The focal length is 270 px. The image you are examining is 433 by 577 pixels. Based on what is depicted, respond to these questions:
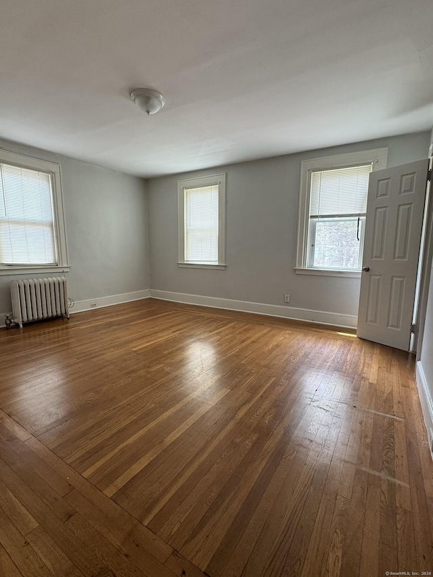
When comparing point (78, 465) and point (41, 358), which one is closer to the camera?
point (78, 465)

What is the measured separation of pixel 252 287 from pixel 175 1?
12.5 ft

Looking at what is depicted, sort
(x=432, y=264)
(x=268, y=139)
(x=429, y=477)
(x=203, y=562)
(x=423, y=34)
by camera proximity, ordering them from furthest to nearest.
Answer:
(x=268, y=139) → (x=432, y=264) → (x=423, y=34) → (x=429, y=477) → (x=203, y=562)

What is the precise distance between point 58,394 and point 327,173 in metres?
4.33

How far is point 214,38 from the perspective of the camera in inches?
72.4

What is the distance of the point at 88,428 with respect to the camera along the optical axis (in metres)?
1.75

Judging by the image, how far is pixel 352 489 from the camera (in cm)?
131

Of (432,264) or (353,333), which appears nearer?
(432,264)

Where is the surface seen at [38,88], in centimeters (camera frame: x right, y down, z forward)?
(-163, -183, 243)

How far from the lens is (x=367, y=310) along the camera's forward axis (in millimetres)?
3455

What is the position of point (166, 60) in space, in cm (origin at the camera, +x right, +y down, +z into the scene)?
(-39, -177, 205)

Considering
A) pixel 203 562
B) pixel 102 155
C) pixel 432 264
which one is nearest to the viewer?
pixel 203 562

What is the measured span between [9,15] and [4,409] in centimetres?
263

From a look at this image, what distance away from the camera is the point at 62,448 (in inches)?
62.0

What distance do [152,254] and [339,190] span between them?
407 cm

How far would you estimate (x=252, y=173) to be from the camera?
4625mm

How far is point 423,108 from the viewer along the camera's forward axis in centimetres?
274

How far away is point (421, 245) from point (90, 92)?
3713 mm

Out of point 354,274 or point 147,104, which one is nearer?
point 147,104

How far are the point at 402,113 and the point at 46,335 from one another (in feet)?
16.6

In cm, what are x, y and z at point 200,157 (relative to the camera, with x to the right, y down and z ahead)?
(-27, -220, 447)

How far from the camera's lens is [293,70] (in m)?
2.16

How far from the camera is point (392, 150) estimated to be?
352cm
